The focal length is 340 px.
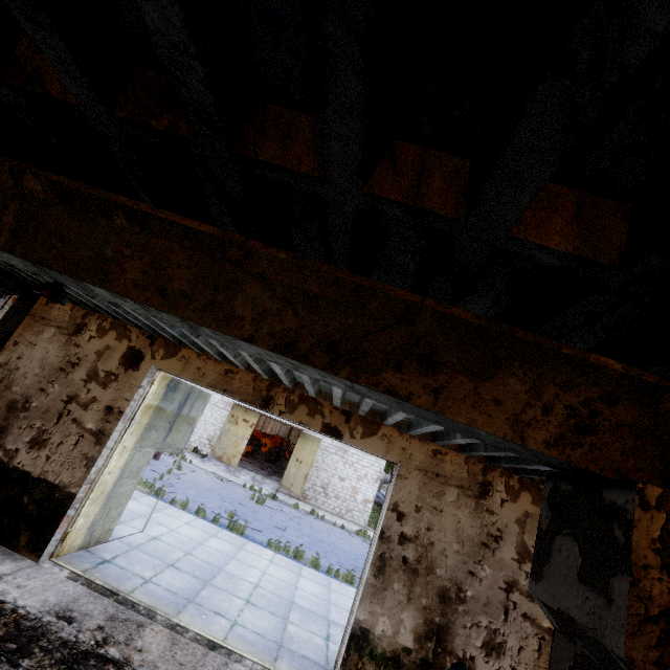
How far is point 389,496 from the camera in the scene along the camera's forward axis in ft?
20.9

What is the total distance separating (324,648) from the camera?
7.11 m

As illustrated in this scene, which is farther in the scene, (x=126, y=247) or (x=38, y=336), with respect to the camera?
(x=38, y=336)

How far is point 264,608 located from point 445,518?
4906mm

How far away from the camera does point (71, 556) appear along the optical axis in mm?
6773

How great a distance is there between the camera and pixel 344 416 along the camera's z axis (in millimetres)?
6844

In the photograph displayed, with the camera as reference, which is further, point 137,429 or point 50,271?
point 137,429

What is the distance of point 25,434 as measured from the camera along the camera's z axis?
672cm

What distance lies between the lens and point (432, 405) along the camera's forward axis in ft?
4.65

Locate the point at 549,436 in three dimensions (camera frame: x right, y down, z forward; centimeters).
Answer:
(87, 41, 136)

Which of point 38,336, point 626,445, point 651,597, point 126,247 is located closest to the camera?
point 651,597

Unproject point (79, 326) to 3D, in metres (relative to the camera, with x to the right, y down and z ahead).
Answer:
(-5.73, -0.20, 7.50)

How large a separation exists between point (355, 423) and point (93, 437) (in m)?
5.25

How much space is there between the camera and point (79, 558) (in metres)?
6.80

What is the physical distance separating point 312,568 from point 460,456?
315 inches

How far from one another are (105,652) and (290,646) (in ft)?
11.7

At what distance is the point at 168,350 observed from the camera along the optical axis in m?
7.31

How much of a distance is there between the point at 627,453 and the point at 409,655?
644 cm

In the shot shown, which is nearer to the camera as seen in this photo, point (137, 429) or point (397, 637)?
point (397, 637)

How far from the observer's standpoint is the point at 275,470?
30547mm

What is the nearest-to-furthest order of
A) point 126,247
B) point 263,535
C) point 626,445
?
point 626,445 → point 126,247 → point 263,535

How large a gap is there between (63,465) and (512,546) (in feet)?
28.3

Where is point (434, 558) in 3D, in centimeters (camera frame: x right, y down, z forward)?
(180, 401, 602)
